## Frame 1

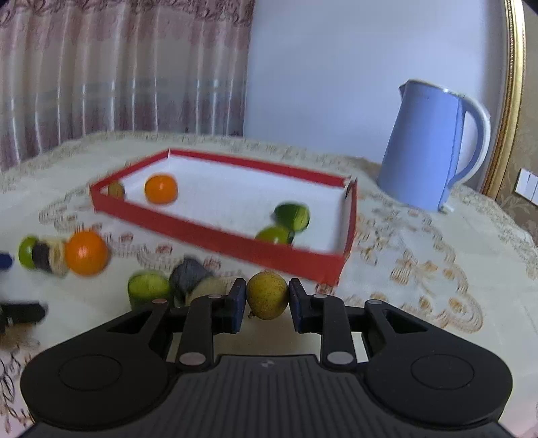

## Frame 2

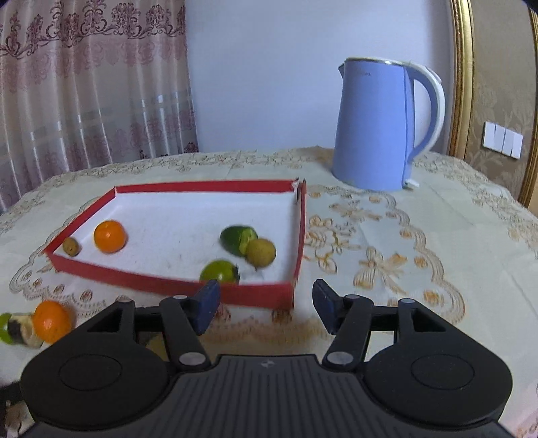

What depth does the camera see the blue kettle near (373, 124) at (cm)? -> 35
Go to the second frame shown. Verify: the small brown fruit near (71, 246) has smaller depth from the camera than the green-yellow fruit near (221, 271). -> No.
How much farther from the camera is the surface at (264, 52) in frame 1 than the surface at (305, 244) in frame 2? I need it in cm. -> 78
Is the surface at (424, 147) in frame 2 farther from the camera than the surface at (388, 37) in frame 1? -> No.
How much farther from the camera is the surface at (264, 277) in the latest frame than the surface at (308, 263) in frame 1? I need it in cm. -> 3
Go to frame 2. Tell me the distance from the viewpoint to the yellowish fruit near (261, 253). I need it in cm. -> 23
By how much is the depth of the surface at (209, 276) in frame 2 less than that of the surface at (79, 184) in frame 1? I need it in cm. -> 13
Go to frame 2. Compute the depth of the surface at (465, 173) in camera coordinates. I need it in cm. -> 48
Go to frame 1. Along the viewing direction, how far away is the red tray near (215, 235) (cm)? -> 22
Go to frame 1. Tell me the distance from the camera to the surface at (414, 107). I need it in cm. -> 34
